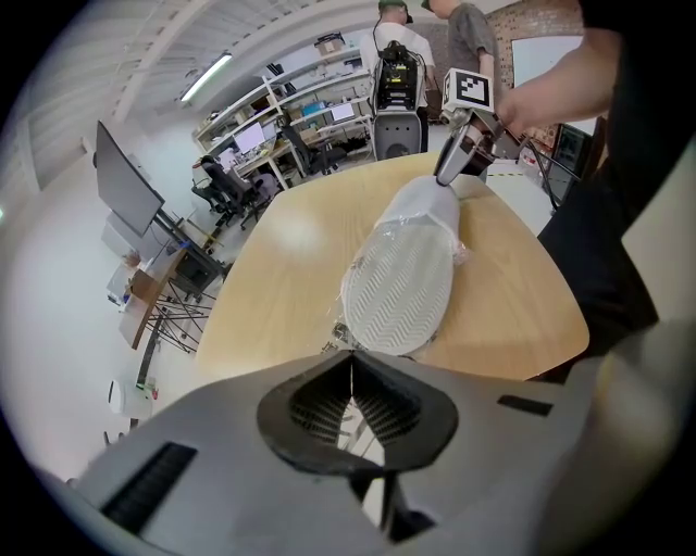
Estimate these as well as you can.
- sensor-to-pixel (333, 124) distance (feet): 6.6
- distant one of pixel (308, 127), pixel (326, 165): pixel (308, 127)
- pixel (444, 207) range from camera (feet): 0.7
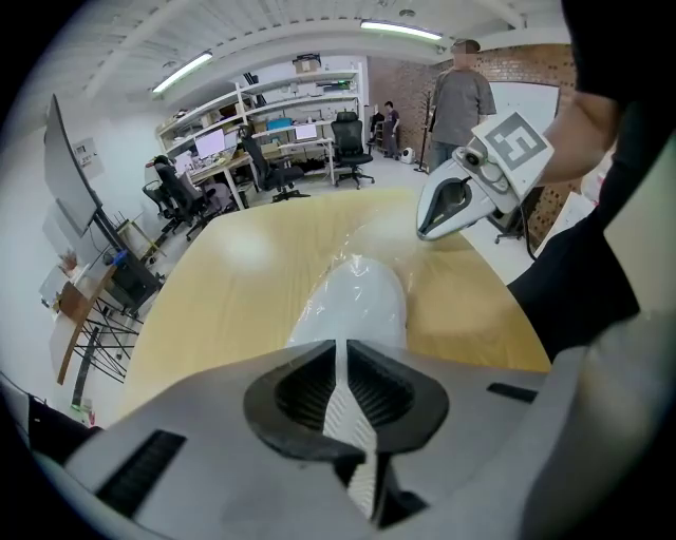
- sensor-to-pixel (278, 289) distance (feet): 0.7
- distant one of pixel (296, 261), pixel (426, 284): pixel (296, 261)
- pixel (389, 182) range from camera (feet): 8.2
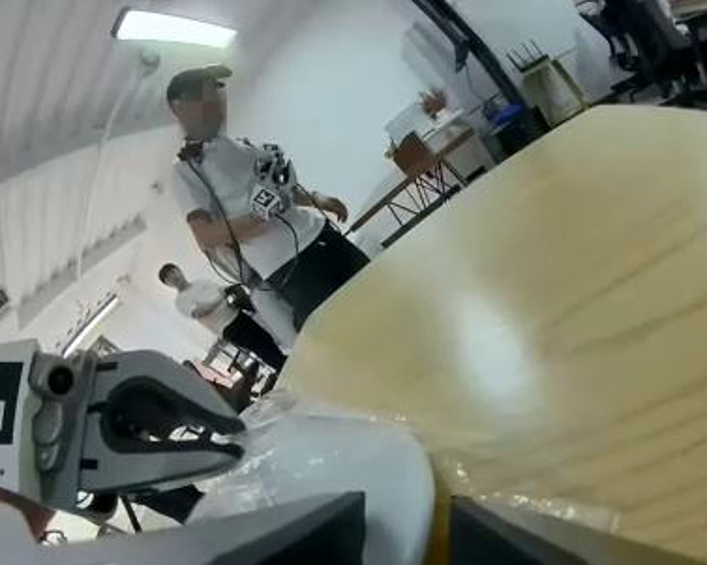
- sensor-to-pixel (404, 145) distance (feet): 4.4
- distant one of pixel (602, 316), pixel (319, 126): pixel (319, 126)
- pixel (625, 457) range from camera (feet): 0.2
